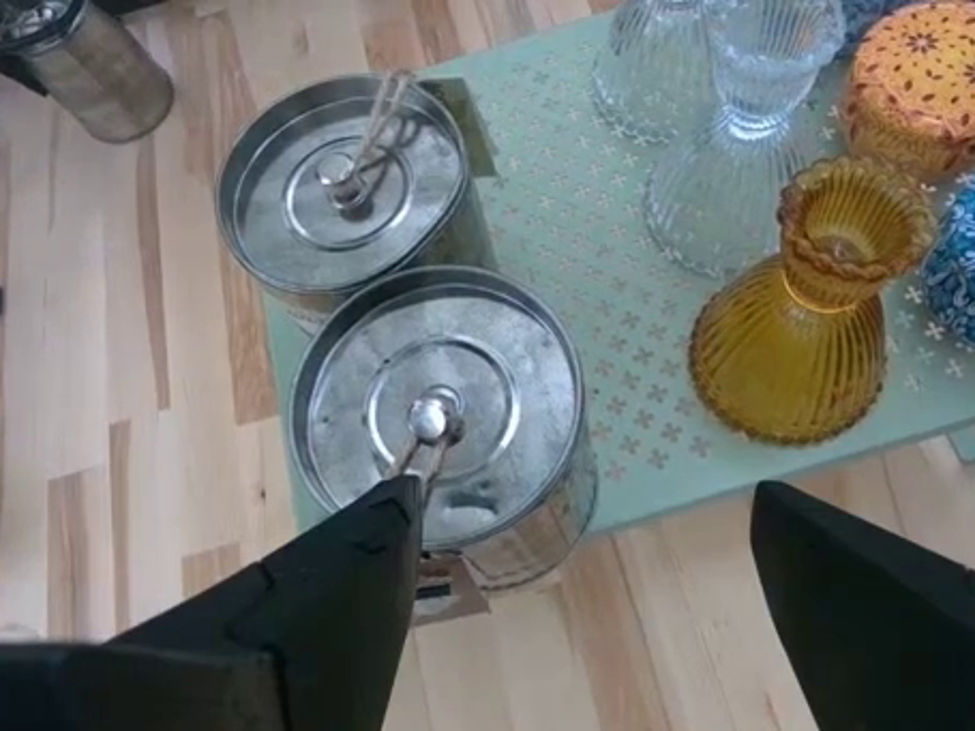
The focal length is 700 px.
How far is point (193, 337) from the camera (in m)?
0.466
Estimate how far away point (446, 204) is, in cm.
19.5
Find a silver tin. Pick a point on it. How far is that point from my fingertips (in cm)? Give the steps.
Where the fingertips would meet: at (590, 506), depth ~ 10.9 cm
Silver tin: at (316, 247), depth ~ 19.9 cm
Ahead = object depth - fingertip depth = 19.9 - 10.9 = 9.0 cm
Right of the fingertips ~ -7.0 cm
Down from the fingertips ~ -5.9 cm
Straight-line distance = sqrt(ahead**2 + right**2 + down**2) = sqrt(9.0**2 + (-7.0)**2 + (-5.9)**2) = 12.8 cm
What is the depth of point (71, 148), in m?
0.543
